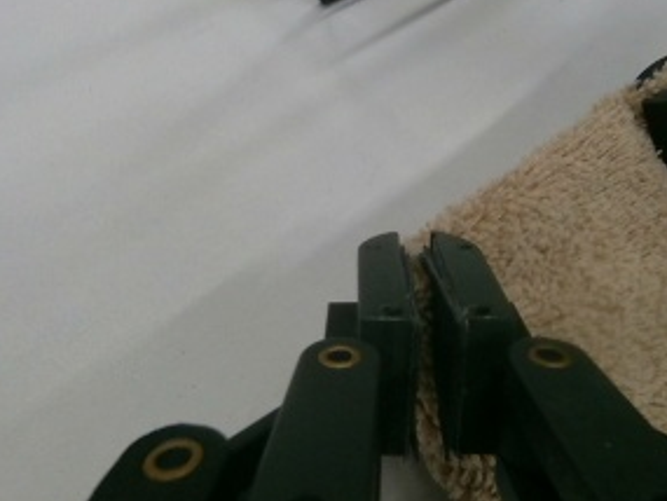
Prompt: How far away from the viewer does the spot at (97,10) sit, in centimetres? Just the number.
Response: 17.9

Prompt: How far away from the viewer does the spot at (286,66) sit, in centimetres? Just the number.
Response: 17.7

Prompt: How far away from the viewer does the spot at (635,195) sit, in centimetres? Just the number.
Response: 12.5

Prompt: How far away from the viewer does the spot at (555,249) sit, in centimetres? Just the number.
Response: 11.7

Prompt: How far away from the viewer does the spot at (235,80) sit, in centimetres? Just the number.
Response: 17.1

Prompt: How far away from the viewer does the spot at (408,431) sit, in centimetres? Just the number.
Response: 8.2

